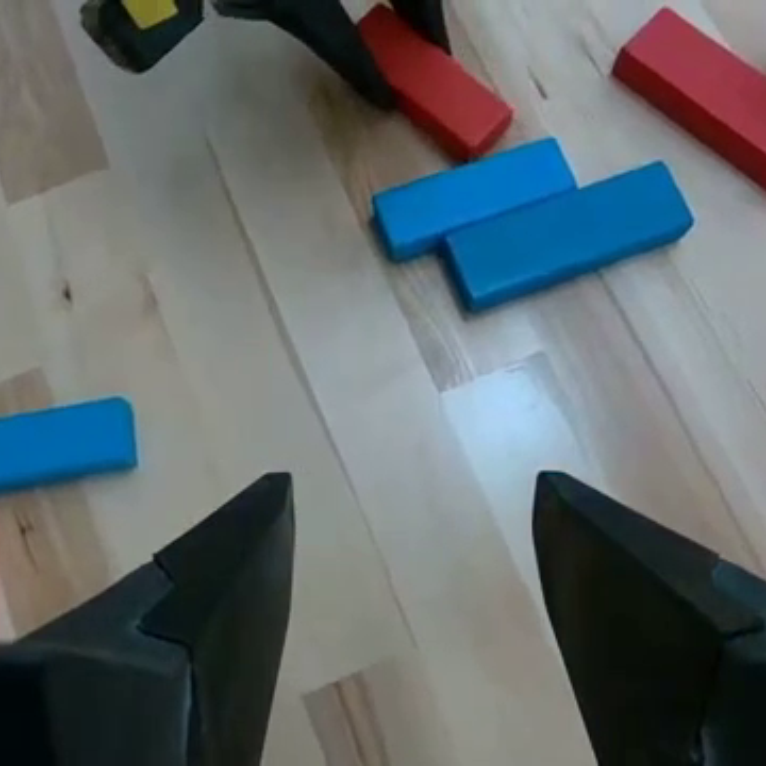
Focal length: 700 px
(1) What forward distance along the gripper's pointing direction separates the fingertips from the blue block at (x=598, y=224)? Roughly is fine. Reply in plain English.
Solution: 17 centimetres forward.
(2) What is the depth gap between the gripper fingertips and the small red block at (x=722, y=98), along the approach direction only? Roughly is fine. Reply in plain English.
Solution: The small red block at (x=722, y=98): 20 centimetres.
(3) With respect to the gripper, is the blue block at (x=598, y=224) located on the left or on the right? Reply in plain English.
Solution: Pretty sure it's right.
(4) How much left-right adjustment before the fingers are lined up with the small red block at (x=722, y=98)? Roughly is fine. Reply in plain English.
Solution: Estimate: 14 centimetres to the right.
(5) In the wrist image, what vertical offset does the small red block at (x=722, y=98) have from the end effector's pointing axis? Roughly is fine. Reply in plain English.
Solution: Shift 7 centimetres up to line up.
